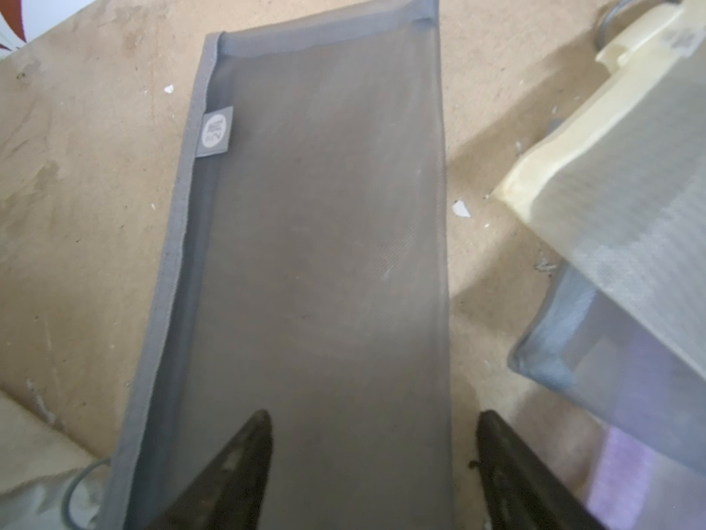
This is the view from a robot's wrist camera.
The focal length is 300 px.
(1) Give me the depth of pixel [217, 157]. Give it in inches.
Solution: About 5.4 in.
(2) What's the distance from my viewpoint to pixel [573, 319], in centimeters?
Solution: About 8.5 cm.
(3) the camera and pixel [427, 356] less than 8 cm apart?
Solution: No.
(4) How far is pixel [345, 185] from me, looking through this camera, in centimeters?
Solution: About 11.8 cm.
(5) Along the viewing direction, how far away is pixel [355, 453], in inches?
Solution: About 3.8 in.
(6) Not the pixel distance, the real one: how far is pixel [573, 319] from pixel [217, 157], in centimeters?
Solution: About 15.0 cm.
